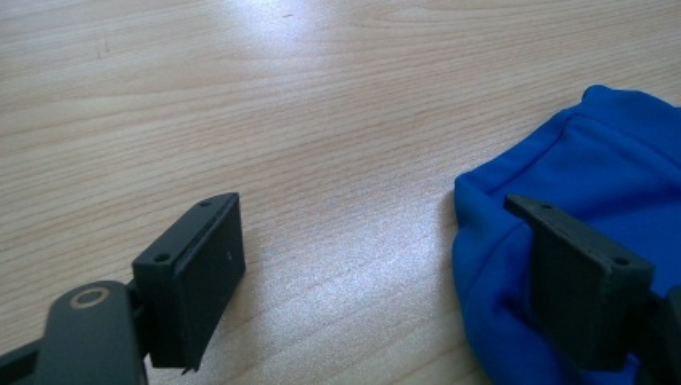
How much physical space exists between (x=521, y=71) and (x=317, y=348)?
0.135m

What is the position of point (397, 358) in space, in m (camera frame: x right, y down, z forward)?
(0.015, 0.044, 0.091)

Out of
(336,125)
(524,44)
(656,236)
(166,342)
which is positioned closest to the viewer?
(166,342)

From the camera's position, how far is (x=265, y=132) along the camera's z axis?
129mm

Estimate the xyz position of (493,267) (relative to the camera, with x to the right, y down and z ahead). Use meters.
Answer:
(0.035, 0.017, 0.078)

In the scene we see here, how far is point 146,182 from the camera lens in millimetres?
118

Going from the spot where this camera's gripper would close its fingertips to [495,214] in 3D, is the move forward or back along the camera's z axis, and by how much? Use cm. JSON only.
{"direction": "back", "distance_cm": 2.8}

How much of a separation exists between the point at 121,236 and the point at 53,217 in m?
0.025

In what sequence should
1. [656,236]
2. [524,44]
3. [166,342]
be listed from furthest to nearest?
[524,44] → [656,236] → [166,342]

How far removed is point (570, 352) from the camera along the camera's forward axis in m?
0.068

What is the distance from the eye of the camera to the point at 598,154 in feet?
0.342

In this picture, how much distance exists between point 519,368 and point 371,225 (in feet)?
0.176

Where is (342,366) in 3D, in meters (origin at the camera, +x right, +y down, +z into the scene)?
(0.001, 0.045, 0.090)

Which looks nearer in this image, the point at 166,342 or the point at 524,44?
the point at 166,342

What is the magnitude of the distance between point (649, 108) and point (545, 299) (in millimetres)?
86

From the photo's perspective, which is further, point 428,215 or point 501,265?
point 428,215

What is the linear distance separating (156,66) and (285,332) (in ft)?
0.401

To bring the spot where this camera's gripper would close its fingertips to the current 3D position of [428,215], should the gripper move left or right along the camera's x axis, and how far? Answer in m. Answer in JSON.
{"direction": "right", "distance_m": 0.018}

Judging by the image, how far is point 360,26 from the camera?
6.29 inches

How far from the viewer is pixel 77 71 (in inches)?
5.68

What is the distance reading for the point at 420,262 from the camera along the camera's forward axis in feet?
0.341

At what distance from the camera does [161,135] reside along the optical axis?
0.128 meters

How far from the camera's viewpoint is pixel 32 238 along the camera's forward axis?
0.352ft

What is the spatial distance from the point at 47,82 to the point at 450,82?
16.4 cm

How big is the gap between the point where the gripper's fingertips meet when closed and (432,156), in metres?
0.032

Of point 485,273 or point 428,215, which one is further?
point 428,215

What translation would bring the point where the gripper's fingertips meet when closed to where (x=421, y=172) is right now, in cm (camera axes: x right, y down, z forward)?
(1.8, -1.4, 0.6)
